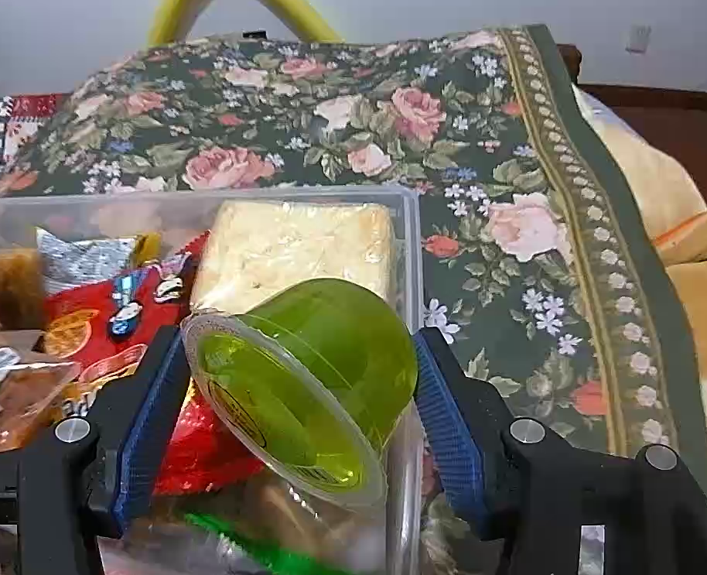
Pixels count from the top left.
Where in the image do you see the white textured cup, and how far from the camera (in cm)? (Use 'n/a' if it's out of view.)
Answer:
n/a
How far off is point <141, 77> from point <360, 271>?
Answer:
43.5 cm
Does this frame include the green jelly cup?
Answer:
yes
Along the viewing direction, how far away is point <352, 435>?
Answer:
10.0 cm
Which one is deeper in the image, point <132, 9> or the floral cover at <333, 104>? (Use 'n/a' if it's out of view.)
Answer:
point <132, 9>
